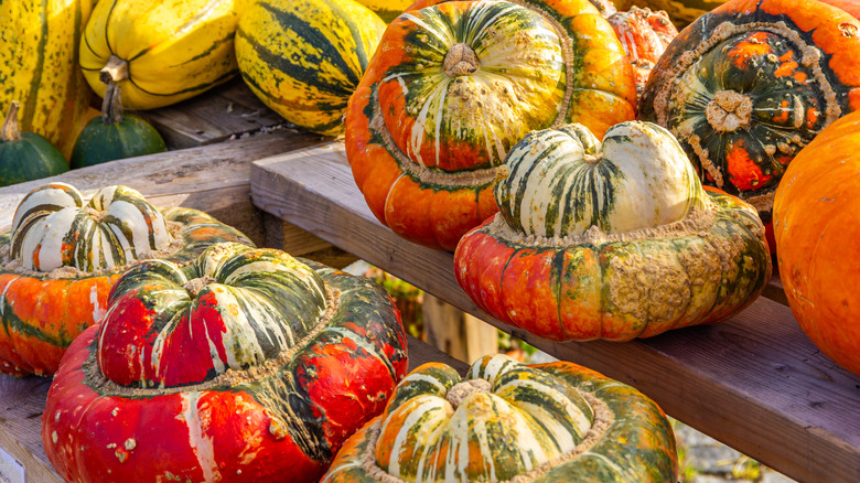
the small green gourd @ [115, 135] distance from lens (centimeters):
139.4
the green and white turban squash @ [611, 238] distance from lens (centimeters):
93.6
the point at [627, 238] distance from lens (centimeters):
93.5
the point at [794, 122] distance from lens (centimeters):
98.9
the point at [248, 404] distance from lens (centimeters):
90.6
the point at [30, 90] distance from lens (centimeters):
143.6
